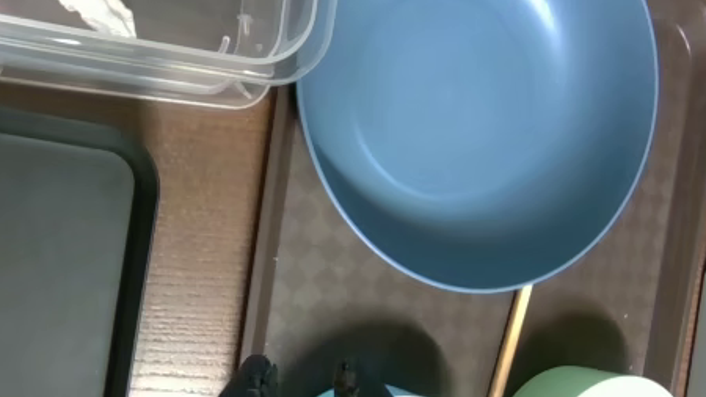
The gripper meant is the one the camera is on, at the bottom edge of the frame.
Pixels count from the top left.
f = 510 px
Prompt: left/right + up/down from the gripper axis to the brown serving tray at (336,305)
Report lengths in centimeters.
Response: The gripper should go 2.0 cm to the right and 10.0 cm down.

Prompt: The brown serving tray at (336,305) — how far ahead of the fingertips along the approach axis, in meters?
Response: Approximately 0.154 m.

